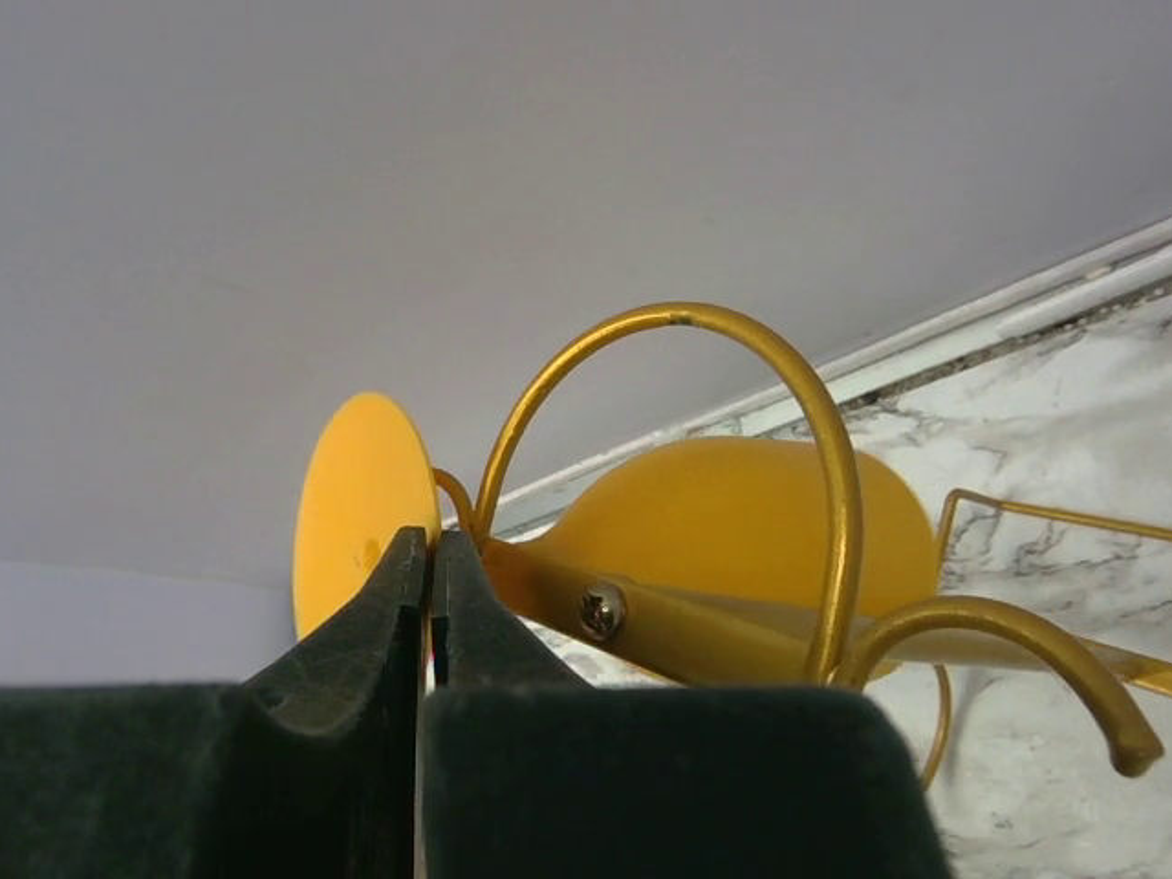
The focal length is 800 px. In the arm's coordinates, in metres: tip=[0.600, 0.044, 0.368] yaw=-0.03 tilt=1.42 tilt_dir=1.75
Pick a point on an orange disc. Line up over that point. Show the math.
Orange disc: pixel (370, 495)
Going straight down, the gripper lands at: (1112, 691)
Error right in the image ≈ -0.020 m
Error up in the image ≈ 0.015 m
Image right, in the arm's axes = (cos(yaw), sin(yaw)) = (cos(-0.03), sin(-0.03)) = (1.000, -0.030)
Image up, in the arm's axes = (-sin(yaw), cos(yaw)) = (0.030, 1.000)
Move = error right × image right + error up × image up = -0.020 × (1.000, -0.030) + 0.015 × (0.030, 1.000) = (-0.020, 0.016) m
Target = tip + move = (0.600, 0.044) + (-0.020, 0.016) = (0.580, 0.060) m
Length of the move = √((-0.020)² + 0.016²) = 0.026 m
Lined up to begin with (within 0.02 m)? 0.026 ≥ 0.02, so no
